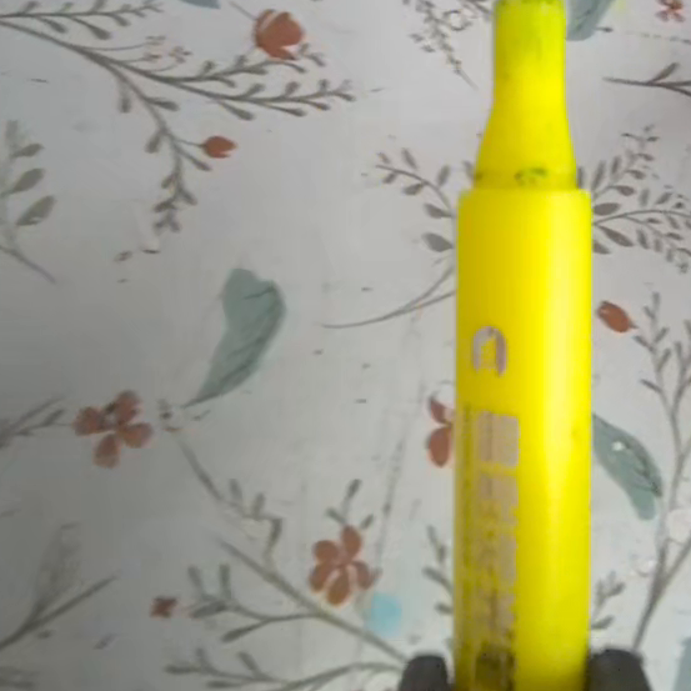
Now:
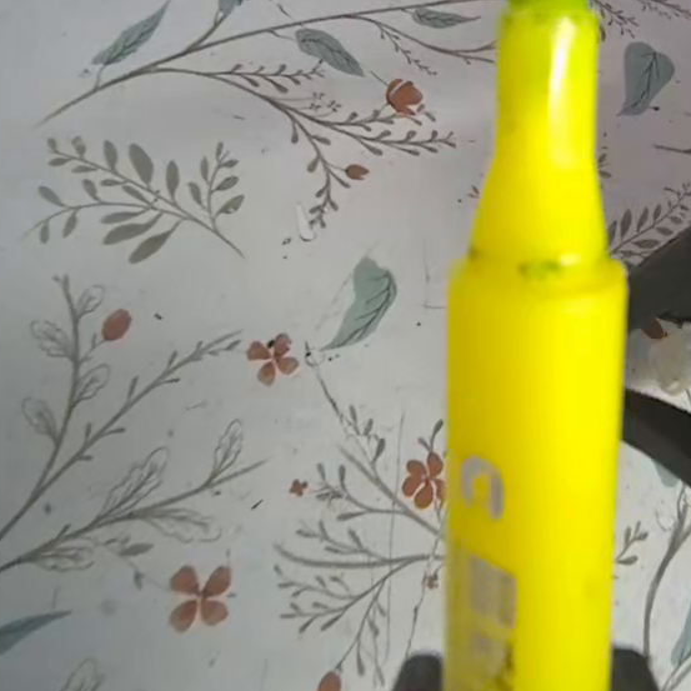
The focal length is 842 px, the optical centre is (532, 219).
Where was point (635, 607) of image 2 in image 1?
hidden
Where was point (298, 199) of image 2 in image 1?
[135, 194]
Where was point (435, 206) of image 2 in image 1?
[331, 186]
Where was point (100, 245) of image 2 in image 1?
out of view
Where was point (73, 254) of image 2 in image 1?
out of view
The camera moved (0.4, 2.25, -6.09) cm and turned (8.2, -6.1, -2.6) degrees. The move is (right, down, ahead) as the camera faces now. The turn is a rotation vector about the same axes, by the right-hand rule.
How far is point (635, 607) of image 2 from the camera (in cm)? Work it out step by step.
Match in image 1: hidden, so can't triangulate
Depth ≈ 22.4 cm
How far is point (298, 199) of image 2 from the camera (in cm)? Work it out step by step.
Match in image 1: (135, 194)
Lens distortion: small
Without the rotation = (135, 194) rotated by (-8.2, 6.1, 2.6) degrees = (237, 298)
Disparity in y = 298 − 199 = 99 px
Pixels from centre = 298 − 219 = 79 px
Depth = (focal length × move down − pixels from centre × move ahead) / disparity = (842 × 2.25 − 79 × (-6.09)) / 99 = (1894.5 − (-481.11)) / 99 = 2375.61 / 99 = 24.0 cm
